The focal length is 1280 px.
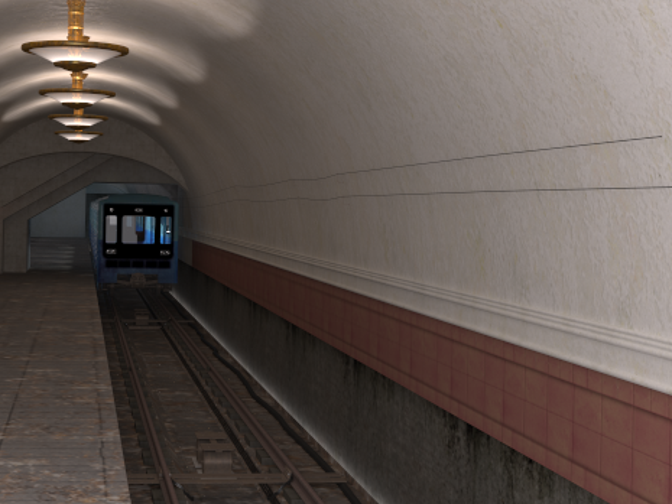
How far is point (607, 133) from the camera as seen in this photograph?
21.2 feet

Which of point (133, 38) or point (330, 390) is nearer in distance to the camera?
point (330, 390)

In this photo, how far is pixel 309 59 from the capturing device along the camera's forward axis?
1144cm

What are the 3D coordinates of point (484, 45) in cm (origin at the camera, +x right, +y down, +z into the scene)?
(86, -120, 746)

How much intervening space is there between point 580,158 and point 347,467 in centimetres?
760

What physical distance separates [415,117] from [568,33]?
3290 millimetres

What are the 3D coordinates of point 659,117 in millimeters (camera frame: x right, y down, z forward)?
(1448, -606, 5868)

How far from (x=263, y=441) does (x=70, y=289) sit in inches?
502

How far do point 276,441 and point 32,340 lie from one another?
11.9 ft

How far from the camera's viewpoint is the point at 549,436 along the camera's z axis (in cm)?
776

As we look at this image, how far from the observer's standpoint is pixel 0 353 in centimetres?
1519

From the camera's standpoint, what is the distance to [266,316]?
65.4 ft

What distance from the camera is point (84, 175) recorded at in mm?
33106

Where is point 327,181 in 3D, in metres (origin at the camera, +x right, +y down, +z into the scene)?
(-0.10, -0.76, 13.83)

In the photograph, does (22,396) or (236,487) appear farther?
(236,487)

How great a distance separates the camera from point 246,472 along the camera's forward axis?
1430cm

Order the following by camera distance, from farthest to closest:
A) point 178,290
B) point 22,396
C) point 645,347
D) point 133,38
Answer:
point 178,290
point 133,38
point 22,396
point 645,347

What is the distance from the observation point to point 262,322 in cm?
2039

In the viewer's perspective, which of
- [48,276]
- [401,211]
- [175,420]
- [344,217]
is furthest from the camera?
[48,276]

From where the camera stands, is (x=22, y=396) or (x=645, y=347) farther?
(x=22, y=396)

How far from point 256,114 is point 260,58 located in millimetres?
2945

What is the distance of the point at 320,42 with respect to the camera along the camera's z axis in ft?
35.0

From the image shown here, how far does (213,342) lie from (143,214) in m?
8.56
